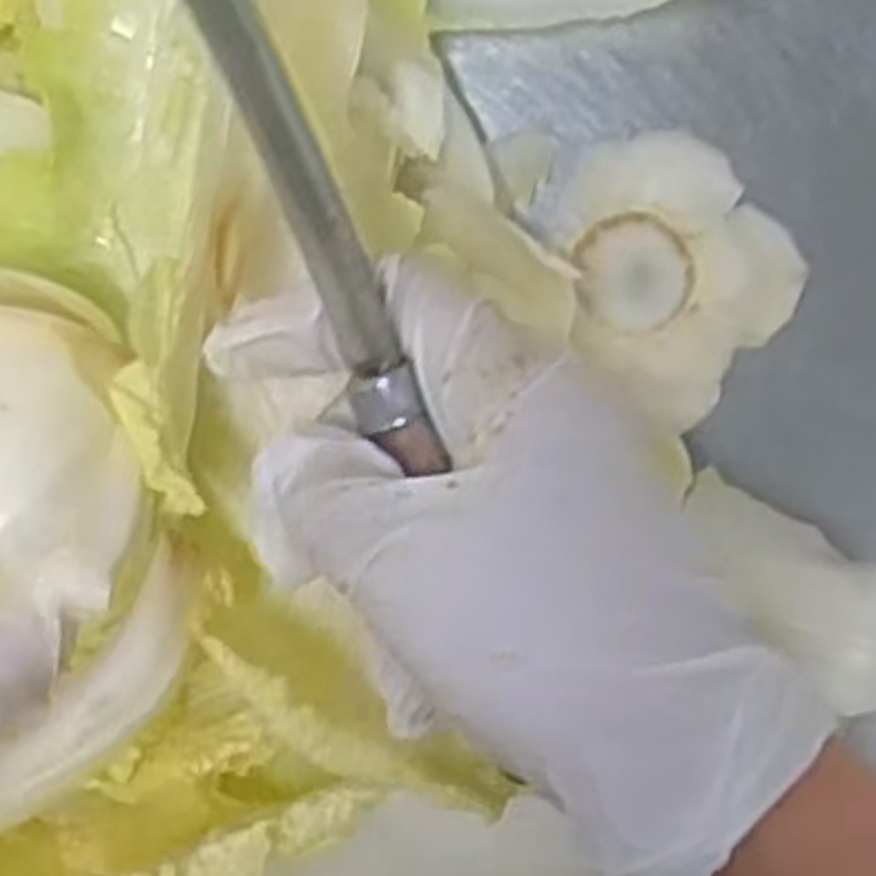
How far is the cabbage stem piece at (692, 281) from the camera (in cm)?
37.3
